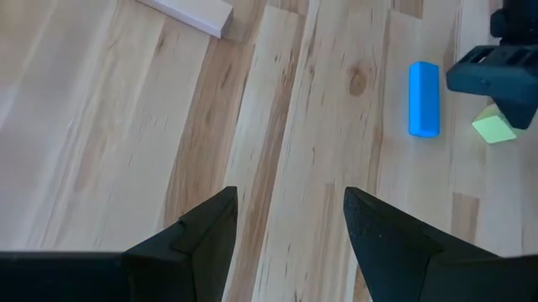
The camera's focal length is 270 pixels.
Question: Right or left: which way to slide the gripper toward the wood block at (206,13)?
A) left B) right
Answer: A)

Question: In camera terms, does the TCP go up or down to point at the wood block at (206,13)?
A) up B) down
Answer: A)

Question: How far past the fingertips, in the pointing direction, is the light green block at (492,126)?
A) 11 centimetres B) 17 centimetres C) 27 centimetres D) 42 centimetres
Answer: B)

Question: gripper has to go right for the light green block at (492,126)?
A) Yes B) No
Answer: A)

Question: How far does the hand have to reach forward to get level with the wood block at (206,13)?
A) 55 centimetres B) 32 centimetres C) 18 centimetres
Answer: C)

